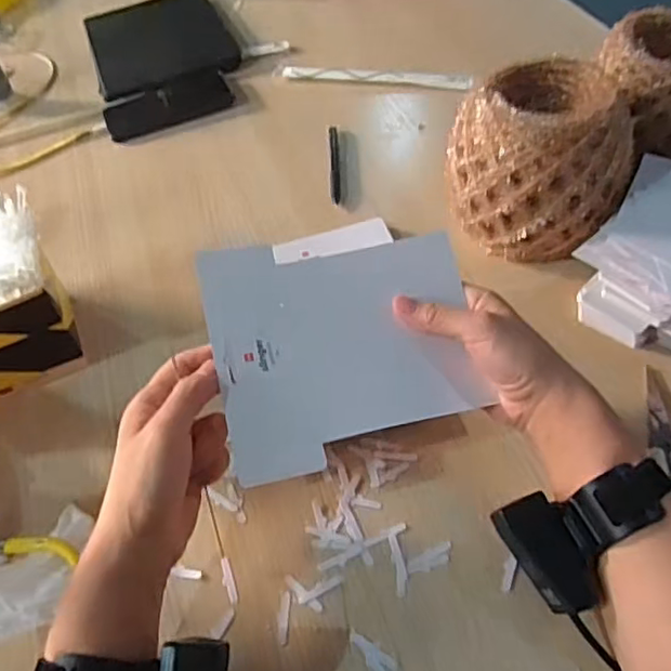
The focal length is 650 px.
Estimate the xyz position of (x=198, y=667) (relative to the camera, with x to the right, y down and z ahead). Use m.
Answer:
(-0.073, 0.178, 0.349)

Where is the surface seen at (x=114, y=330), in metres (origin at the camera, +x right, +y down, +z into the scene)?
(-0.205, -0.005, 0.602)

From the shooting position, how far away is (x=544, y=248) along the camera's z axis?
0.575 metres

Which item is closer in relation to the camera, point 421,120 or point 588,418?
point 588,418

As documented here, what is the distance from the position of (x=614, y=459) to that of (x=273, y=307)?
236 millimetres

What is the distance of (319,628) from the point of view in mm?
413

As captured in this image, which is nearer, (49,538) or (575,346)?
(49,538)

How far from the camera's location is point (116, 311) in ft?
2.019

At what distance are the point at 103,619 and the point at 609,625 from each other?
0.947ft

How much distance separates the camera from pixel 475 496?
46.1 cm

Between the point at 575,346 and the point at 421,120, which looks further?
the point at 421,120

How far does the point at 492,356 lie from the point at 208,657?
0.241 m

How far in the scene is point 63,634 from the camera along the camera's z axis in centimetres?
34.5

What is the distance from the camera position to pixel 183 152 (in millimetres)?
763

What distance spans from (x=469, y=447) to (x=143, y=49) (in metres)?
0.740

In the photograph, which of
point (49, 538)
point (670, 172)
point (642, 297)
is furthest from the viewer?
point (670, 172)

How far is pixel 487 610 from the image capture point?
1.346 feet

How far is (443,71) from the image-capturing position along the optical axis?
2.693 feet

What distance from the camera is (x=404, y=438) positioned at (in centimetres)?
49.6

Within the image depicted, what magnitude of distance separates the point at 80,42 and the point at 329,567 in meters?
0.904

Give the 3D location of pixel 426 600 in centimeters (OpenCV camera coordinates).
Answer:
(5.9, 17.0, 41.8)

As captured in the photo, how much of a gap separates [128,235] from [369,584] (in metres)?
0.435

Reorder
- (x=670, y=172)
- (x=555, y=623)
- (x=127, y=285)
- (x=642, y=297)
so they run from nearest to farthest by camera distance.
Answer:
(x=555, y=623), (x=642, y=297), (x=670, y=172), (x=127, y=285)
